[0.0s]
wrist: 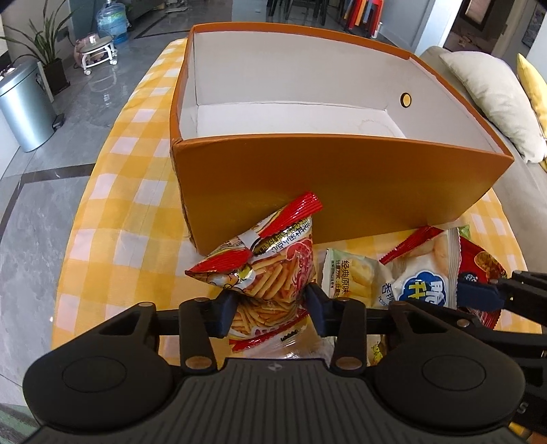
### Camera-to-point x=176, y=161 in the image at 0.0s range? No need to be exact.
About 10 centimetres from the camera.

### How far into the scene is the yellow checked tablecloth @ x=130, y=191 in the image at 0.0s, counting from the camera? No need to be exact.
The yellow checked tablecloth @ x=130, y=191 in the image at 0.0s sits about 21 centimetres away.

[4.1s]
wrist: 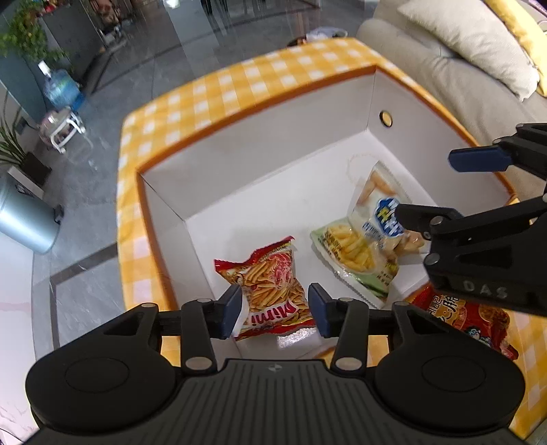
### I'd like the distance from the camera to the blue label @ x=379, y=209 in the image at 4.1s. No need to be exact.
It's roughly 22 centimetres from the lens.

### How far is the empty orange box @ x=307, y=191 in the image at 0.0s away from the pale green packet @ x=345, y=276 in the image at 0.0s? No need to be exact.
Looks like 8 centimetres.

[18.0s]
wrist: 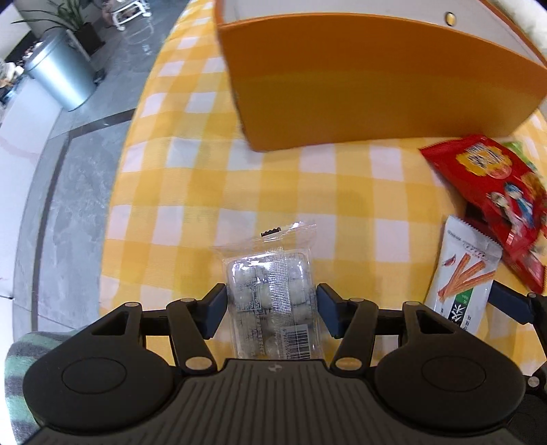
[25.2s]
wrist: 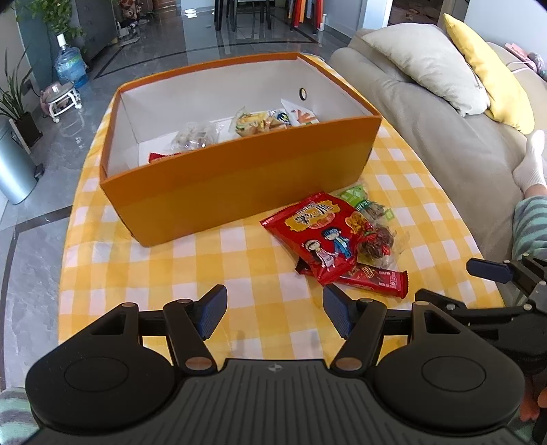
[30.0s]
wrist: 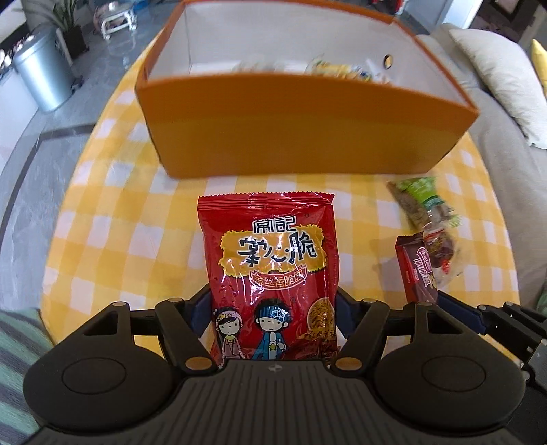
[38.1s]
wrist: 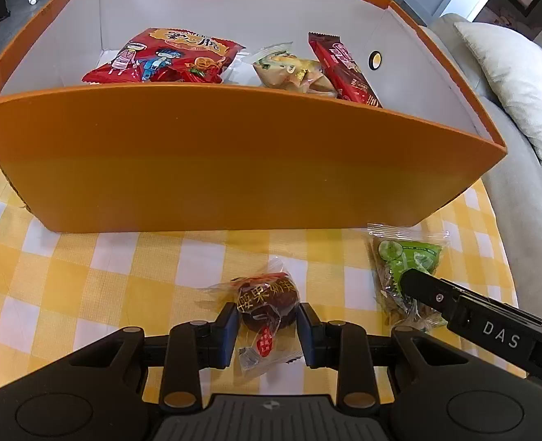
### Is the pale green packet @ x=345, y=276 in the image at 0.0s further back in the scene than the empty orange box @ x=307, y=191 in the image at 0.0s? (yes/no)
Yes

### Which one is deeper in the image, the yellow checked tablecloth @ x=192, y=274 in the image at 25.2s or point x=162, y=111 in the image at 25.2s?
point x=162, y=111 in the image at 25.2s

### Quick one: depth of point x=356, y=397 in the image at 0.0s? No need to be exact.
The camera is 5 centimetres from point x=356, y=397 in the image at 0.0s.

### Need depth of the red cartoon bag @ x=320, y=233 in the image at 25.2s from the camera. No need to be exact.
Approximately 25 centimetres.

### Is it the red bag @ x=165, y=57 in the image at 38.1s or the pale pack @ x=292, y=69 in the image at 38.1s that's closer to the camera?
The red bag is the nearer one.

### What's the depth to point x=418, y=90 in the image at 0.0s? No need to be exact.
That's 27 centimetres.

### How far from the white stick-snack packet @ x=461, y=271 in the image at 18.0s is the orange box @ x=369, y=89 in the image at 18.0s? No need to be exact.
14 centimetres or so.

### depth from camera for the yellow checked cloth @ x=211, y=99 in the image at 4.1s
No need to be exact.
42 centimetres or so.

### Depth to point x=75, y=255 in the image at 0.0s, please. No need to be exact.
The camera is 18 centimetres from point x=75, y=255 in the image at 0.0s.

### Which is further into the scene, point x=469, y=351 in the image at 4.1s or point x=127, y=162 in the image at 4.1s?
Point x=127, y=162 in the image at 4.1s.

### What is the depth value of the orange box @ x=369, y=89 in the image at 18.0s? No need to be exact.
Approximately 14 centimetres.

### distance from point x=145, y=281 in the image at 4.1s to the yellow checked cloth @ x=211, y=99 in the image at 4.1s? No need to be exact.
Somewhere around 34 centimetres.

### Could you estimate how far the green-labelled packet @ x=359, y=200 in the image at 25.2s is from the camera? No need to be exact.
28 centimetres.

